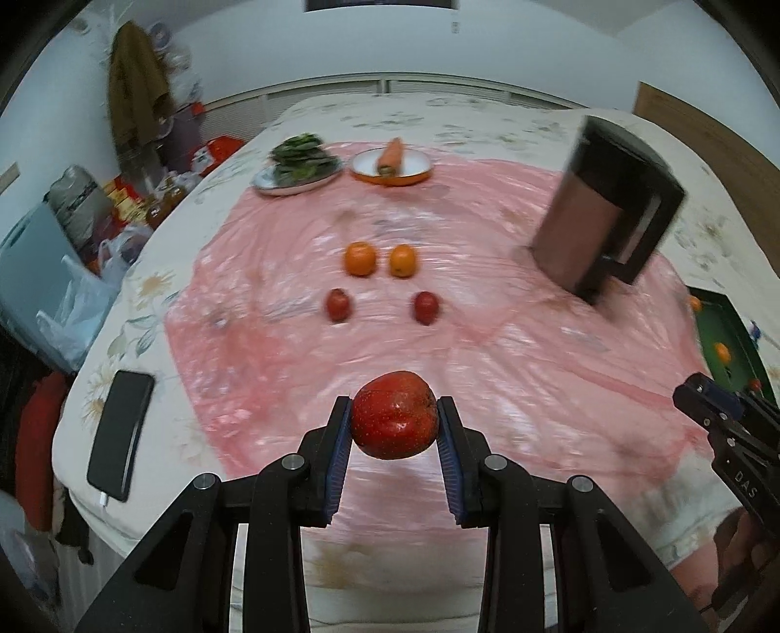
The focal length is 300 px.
The width of the red fruit at <394, 412> is 3.0 cm.
From the lens, the red fruit at <394, 412> is about 9.8 cm away.
In this image, the depth of the pink sheet at <567, 387> is roughly 25.5 cm.
